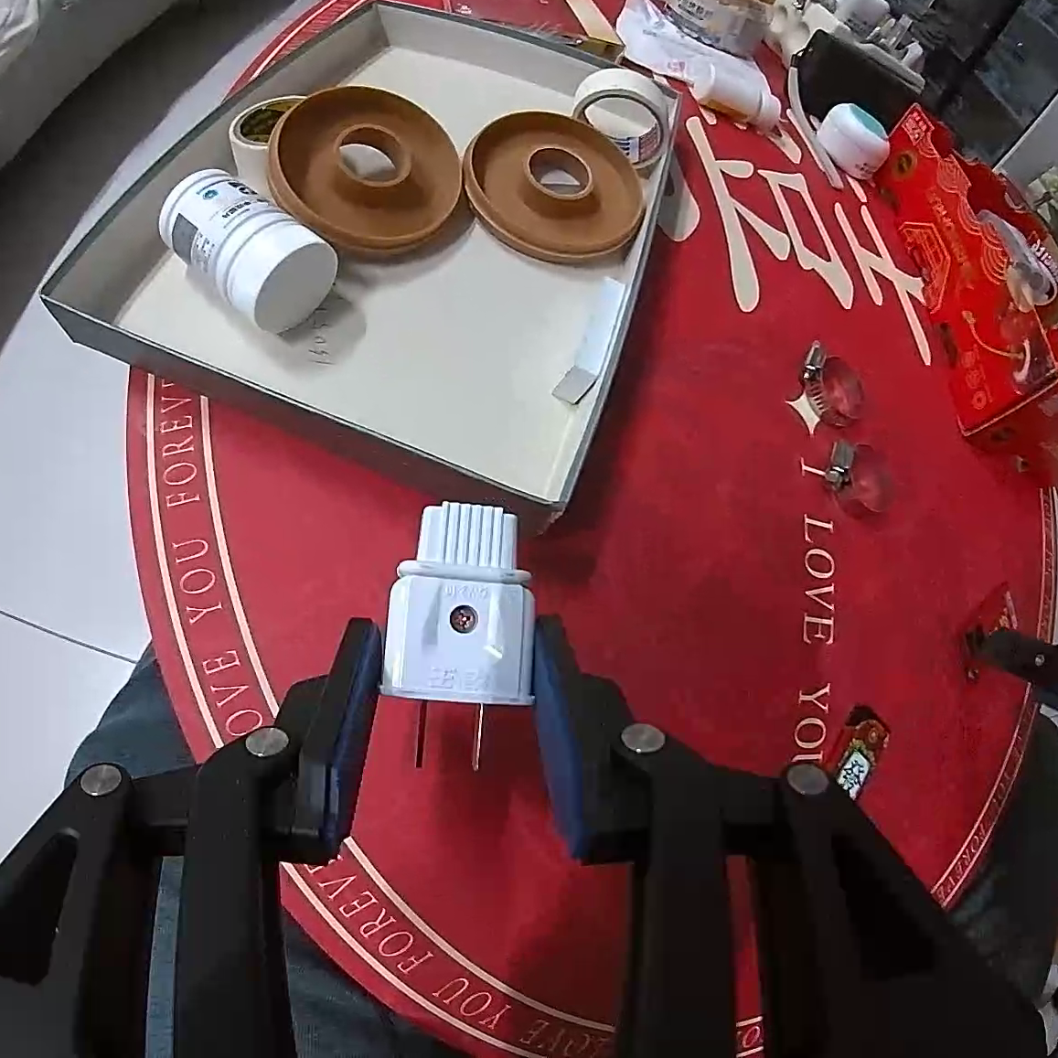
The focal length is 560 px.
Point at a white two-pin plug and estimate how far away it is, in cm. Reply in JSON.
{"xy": [463, 610], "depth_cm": 10.6}
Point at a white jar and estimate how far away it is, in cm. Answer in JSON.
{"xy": [244, 251], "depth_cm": 16.6}
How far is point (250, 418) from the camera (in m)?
0.191
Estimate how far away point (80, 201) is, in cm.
72.6
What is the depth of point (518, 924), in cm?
14.5
